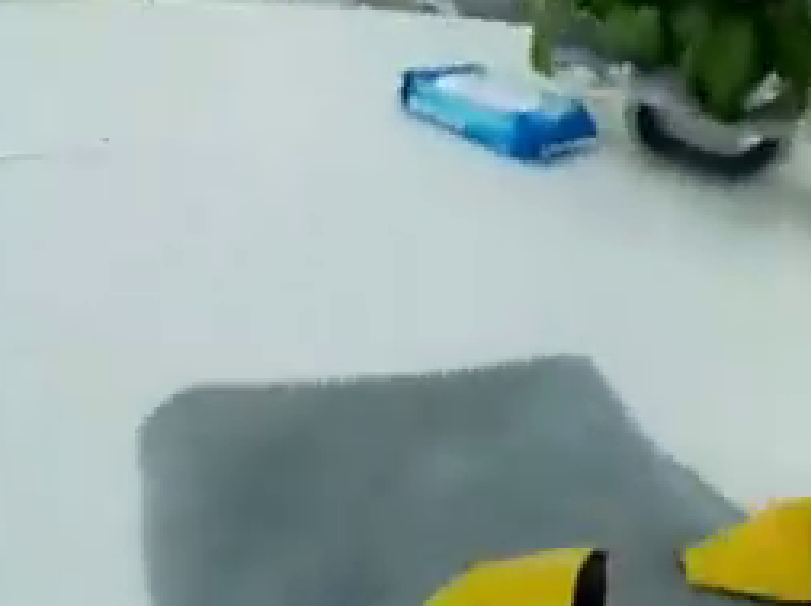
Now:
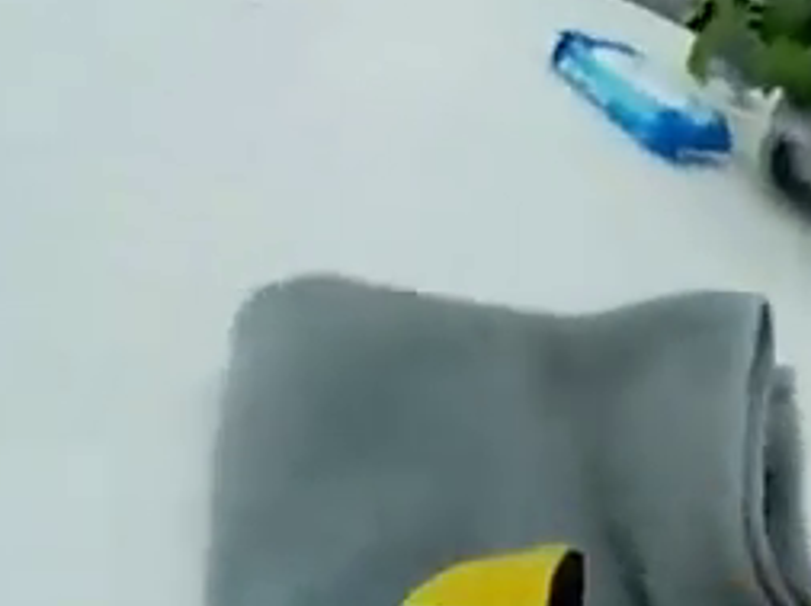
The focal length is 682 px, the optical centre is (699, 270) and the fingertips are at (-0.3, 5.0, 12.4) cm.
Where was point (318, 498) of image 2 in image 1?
[240, 585]
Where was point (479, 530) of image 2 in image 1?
[395, 580]
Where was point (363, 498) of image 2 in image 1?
[278, 577]
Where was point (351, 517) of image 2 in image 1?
[268, 598]
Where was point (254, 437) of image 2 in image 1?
[174, 545]
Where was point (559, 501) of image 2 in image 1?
[471, 538]
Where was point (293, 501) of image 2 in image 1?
[219, 593]
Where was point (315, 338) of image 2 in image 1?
[208, 445]
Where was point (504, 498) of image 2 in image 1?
[414, 546]
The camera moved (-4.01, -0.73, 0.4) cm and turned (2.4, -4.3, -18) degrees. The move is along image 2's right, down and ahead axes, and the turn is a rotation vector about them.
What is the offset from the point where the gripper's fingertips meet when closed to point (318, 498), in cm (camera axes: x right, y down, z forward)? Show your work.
Match in image 1: (240, 585)
Lens distortion: too large to triangulate
Estimated depth ~ 13.8 cm
Right of the camera ~ -9.1 cm
Down from the camera ~ 5.5 cm
From the fingertips = (right, down, depth) - fingertips = (-9.1, 5.5, 13.8) - (-0.3, 5.0, 12.4) = (-8.8, 0.5, 1.4) cm
Between the fingers? no
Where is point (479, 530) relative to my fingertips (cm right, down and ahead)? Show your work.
Match in image 1: (395, 580)
Lens distortion: too large to triangulate
Estimated depth ~ 15.8 cm
Right of the camera ~ -5.6 cm
Down from the camera ~ 6.6 cm
From the fingertips = (right, down, depth) - fingertips = (-5.6, 6.6, 15.8) - (-0.3, 5.0, 12.4) = (-5.3, 1.6, 3.4) cm
Between the fingers? no
